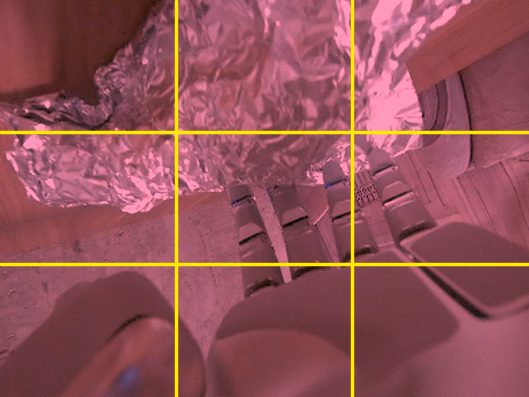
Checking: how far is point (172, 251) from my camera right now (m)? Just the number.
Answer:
0.685
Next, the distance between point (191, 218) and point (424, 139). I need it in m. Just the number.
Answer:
0.526
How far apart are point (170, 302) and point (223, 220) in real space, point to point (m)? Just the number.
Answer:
0.218
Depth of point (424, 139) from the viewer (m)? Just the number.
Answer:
0.462
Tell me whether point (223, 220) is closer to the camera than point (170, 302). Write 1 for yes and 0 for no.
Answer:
0
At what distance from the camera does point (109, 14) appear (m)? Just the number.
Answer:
0.124
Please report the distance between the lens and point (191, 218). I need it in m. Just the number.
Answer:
0.726
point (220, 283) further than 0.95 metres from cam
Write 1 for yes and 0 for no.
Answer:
0
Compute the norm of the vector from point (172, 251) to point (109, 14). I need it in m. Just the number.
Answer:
0.609
